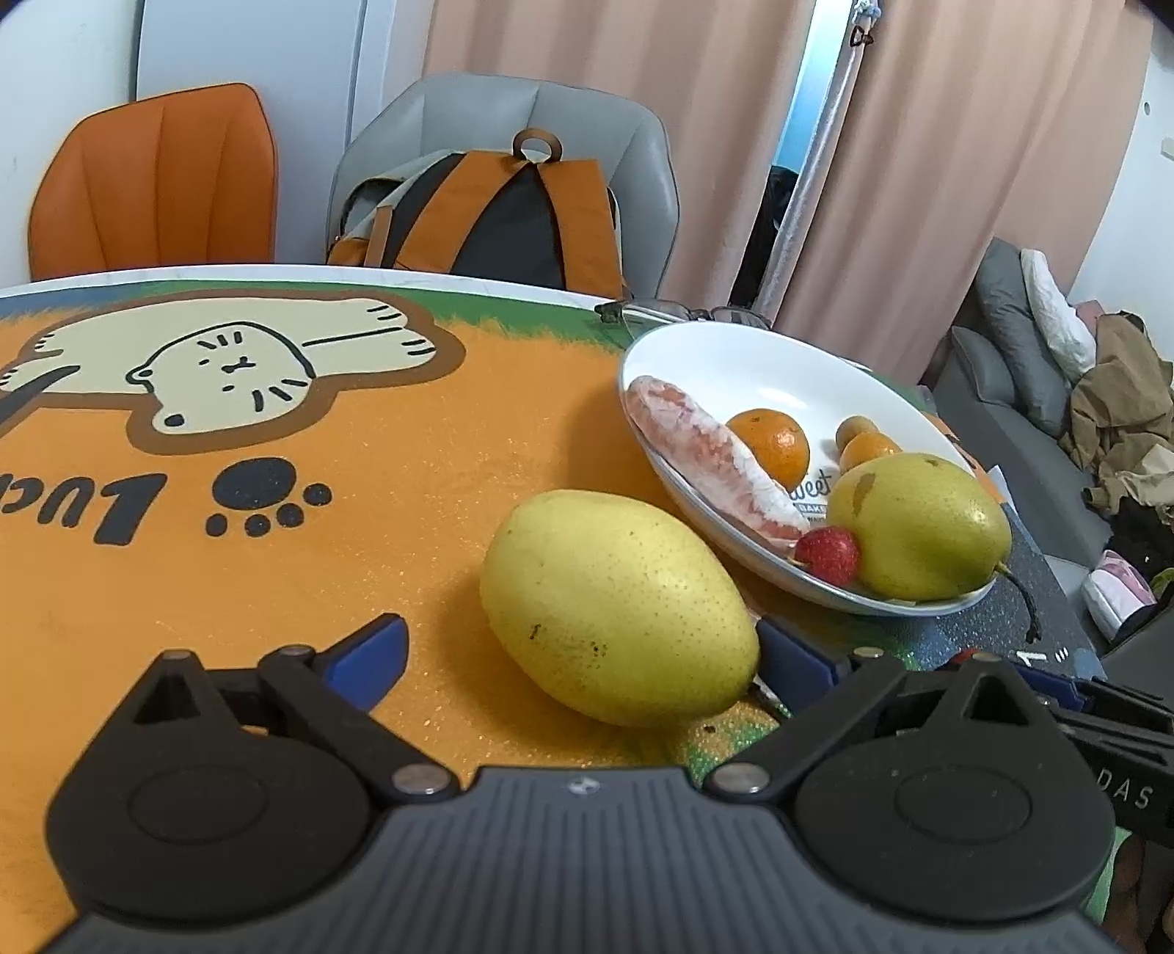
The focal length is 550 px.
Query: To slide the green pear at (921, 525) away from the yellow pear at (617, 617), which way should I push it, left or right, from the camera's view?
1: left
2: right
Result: 2: right
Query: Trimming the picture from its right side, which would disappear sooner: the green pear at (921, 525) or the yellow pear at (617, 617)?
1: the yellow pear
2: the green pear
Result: 2: the green pear
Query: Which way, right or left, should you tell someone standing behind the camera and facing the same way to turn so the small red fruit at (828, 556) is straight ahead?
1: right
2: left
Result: 1: right
